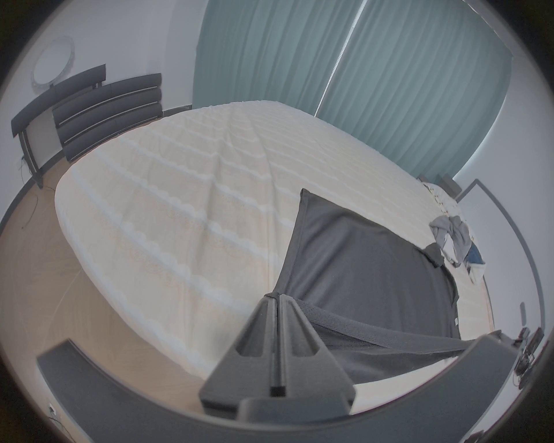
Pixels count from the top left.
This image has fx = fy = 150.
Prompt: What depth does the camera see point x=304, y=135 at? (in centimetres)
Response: About 58.1cm.

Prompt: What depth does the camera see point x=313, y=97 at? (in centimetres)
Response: About 115.1cm.

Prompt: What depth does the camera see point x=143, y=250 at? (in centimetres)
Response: About 15.1cm.

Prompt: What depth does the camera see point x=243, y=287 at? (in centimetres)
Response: About 16.9cm.

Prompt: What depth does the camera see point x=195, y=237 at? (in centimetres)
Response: About 18.5cm.

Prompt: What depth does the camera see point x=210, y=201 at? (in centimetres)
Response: About 22.8cm.

